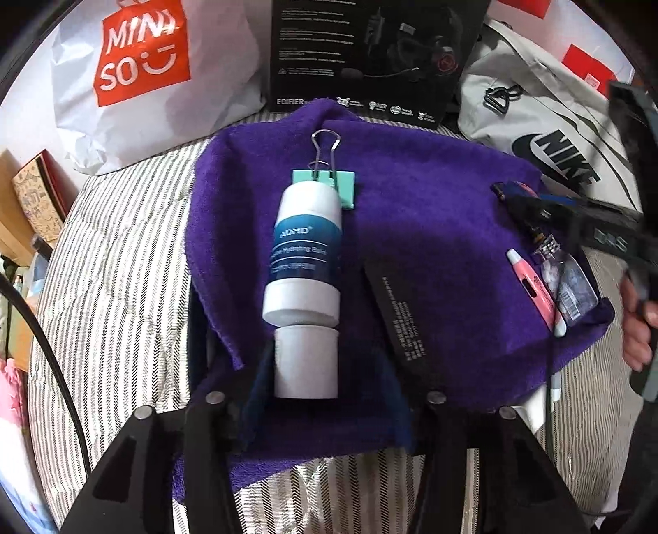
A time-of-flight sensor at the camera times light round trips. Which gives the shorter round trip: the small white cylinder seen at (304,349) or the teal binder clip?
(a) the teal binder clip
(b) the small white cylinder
(b)
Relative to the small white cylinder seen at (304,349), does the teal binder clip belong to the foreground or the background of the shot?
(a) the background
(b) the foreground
(a)
